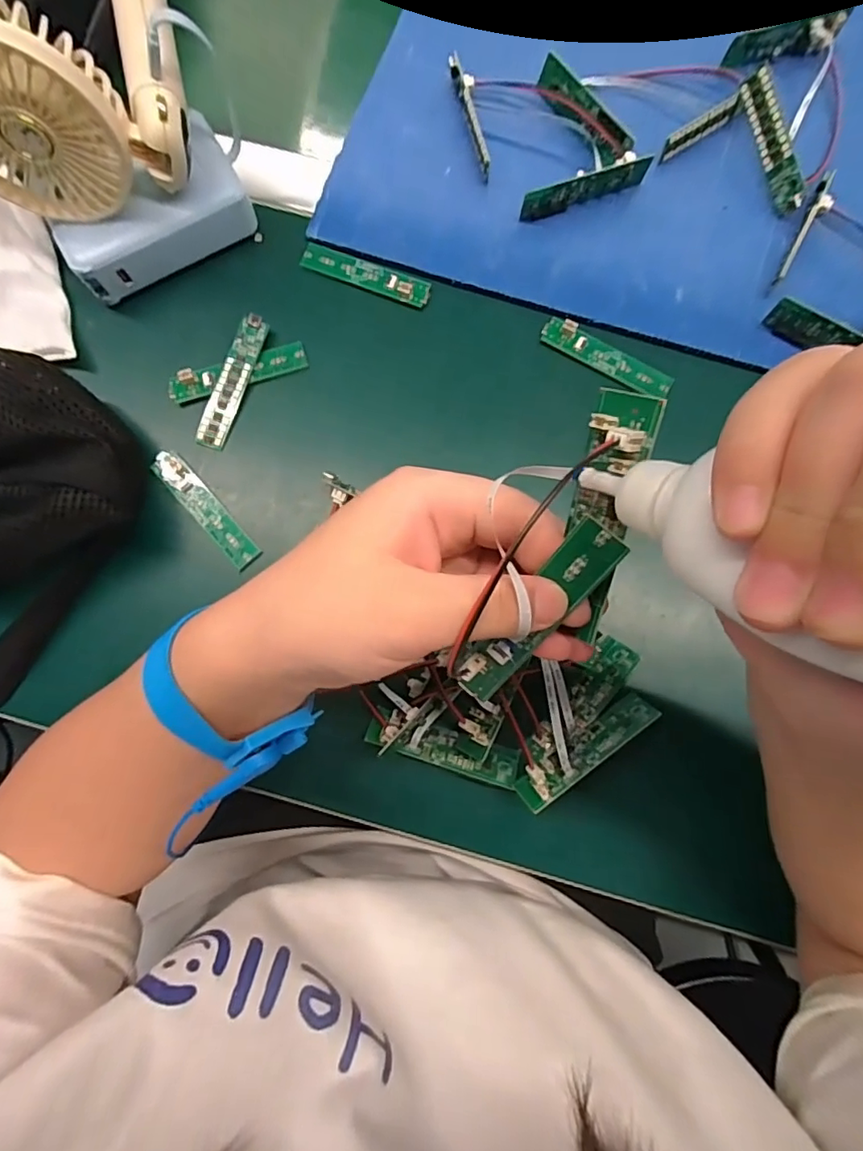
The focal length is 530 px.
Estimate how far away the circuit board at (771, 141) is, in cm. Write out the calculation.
Edge pixels: (751, 74), (792, 213)
Real span ≈ 9.0 cm
Span in pixels = sqrt((792 - 751)^2 + (213 - 74)^2) = 145 px
Depth = focal length * real span / span in pixels = 530 * 9.0 / 145 = 32.9 cm
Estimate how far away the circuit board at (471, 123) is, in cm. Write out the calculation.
Edge pixels: (449, 55), (488, 180)
Real span ≈ 8.4 cm
Span in pixels = sqrt((488 - 449)^2 + (180 - 55)^2) = 131 px
Depth = focal length * real span / span in pixels = 530 * 8.4 / 131 = 34.0 cm
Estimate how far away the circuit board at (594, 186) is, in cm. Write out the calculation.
Edge pixels: (519, 212), (650, 164)
Real span ≈ 8.7 cm
Span in pixels = sqrt((650 - 519)^2 + (212 - 164)^2) = 140 px
Depth = focal length * real span / span in pixels = 530 * 8.7 / 140 = 32.9 cm
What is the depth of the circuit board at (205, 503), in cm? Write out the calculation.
Edge pixels: (156, 454), (253, 562)
Real span ≈ 8.6 cm
Span in pixels = sqrt((253 - 156)^2 + (562 - 454)^2) = 145 px
Depth = focal length * real span / span in pixels = 530 * 8.6 / 145 = 31.4 cm
